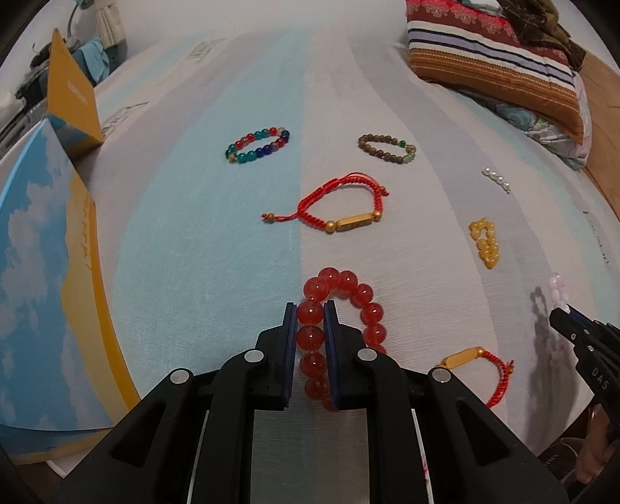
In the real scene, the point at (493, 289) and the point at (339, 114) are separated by 287 millimeters, point to point.
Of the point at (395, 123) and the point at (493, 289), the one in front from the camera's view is the point at (493, 289).
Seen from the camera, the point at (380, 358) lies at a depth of 74 millimeters.
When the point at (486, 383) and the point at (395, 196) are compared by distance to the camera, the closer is the point at (486, 383).
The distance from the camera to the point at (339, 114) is 299 millimeters.
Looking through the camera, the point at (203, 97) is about 335 millimeters away.
